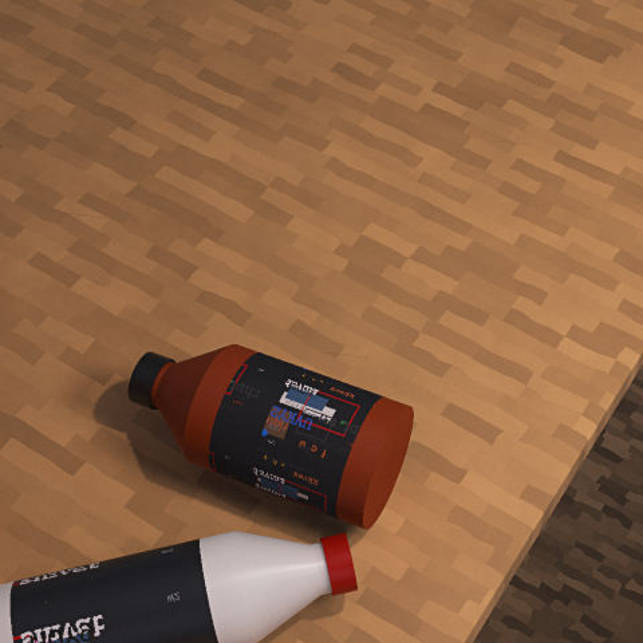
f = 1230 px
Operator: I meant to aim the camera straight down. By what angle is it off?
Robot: Roughly 34°
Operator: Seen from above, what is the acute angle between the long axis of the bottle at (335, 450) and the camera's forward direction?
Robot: Roughly 60°
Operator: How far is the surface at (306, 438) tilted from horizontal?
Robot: Roughly 26°
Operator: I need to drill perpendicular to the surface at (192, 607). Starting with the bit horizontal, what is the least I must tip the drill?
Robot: Roughly 59°
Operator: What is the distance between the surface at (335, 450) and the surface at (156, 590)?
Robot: Roughly 0.110 m
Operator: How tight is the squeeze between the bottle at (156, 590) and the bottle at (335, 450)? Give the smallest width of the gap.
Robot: Roughly 0.007 m
